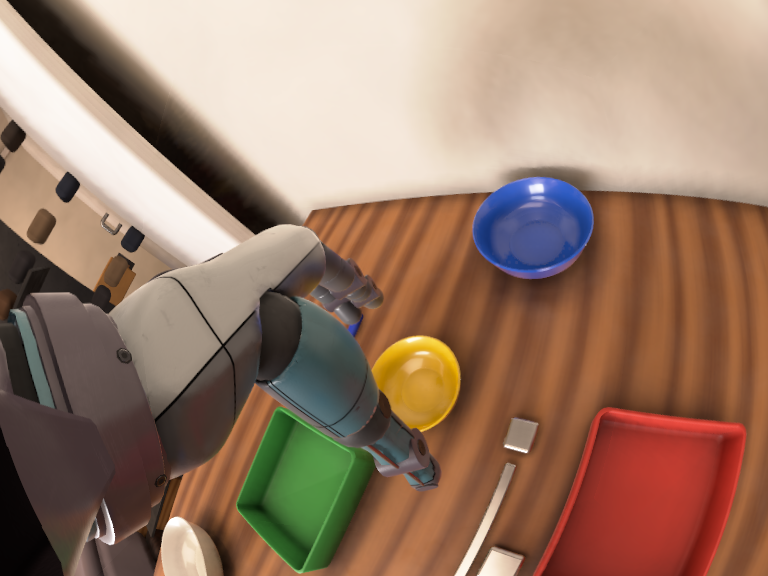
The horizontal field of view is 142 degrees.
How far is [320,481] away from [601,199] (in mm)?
480

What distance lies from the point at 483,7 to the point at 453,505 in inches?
18.04

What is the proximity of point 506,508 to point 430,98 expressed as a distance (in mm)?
429

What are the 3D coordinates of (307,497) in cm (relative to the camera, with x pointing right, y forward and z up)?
(-9.1, 30.4, -25.0)

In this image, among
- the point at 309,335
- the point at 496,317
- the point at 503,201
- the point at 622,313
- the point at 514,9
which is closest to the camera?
the point at 309,335

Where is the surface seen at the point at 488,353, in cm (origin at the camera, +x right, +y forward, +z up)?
(10.7, 30.0, -6.7)

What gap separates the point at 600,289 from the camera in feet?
0.867

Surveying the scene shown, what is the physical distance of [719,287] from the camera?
181 millimetres

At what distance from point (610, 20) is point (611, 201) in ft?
0.712

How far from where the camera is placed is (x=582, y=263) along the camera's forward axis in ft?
0.947

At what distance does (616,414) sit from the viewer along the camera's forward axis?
0.174 m

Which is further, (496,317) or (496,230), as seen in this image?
(496,230)

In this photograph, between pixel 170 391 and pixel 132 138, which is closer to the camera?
pixel 170 391

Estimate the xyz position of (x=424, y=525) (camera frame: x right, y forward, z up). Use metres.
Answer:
(0.039, 0.235, -0.227)

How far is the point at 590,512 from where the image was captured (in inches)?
6.53

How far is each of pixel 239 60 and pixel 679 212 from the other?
2.002ft

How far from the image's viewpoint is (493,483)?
22.8cm

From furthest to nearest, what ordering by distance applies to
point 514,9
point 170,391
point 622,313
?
point 622,313
point 514,9
point 170,391

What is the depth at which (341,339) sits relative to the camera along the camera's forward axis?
0.106 metres

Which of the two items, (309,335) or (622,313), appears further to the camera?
(622,313)

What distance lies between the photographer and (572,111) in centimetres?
24.6

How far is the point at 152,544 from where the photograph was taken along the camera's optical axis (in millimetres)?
1010

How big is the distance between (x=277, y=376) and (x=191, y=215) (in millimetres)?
583
